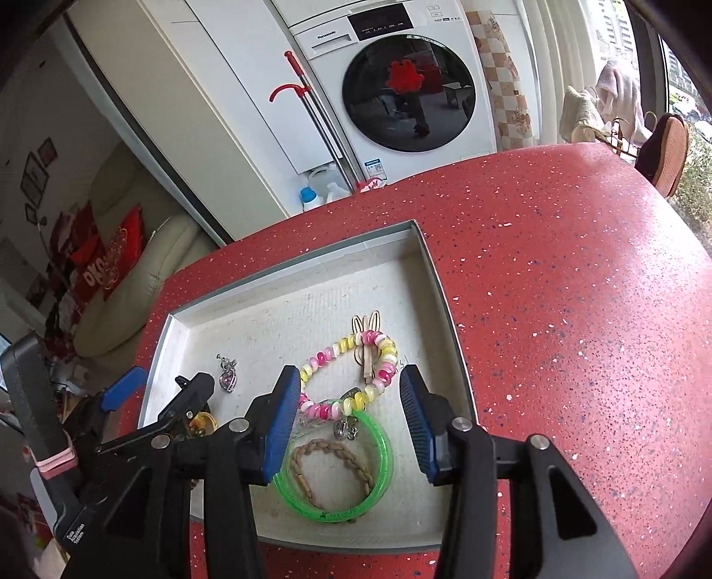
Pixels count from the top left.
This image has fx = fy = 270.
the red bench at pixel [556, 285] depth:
158 mm
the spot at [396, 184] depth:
305 mm
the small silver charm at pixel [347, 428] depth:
158 mm
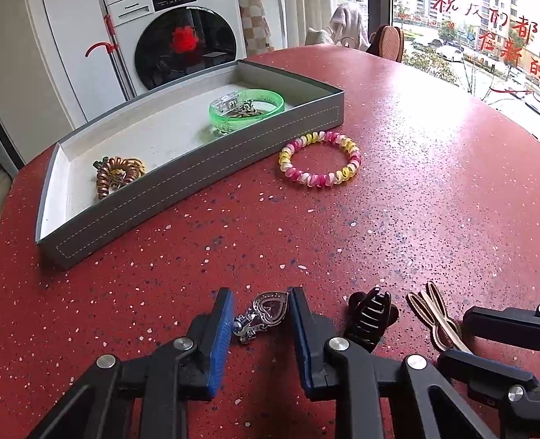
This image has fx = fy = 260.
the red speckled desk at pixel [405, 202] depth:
169 mm
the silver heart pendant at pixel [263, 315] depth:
122 mm
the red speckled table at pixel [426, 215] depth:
160 mm
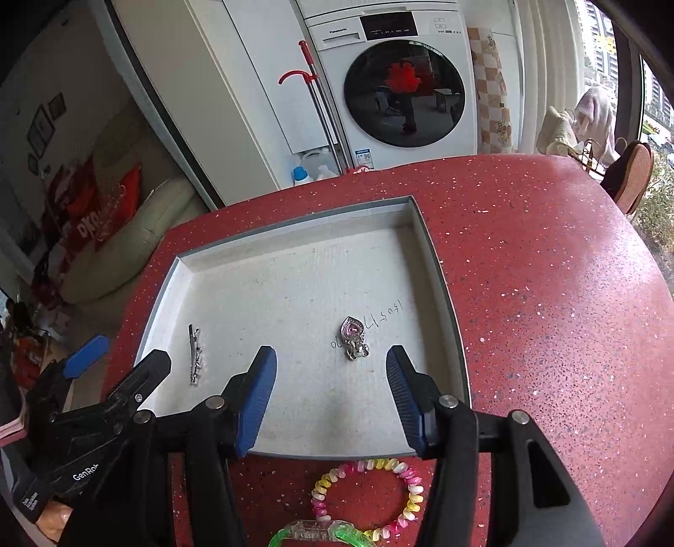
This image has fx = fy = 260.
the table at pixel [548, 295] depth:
163 mm
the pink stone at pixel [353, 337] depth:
190 mm
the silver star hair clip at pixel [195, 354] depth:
227 mm
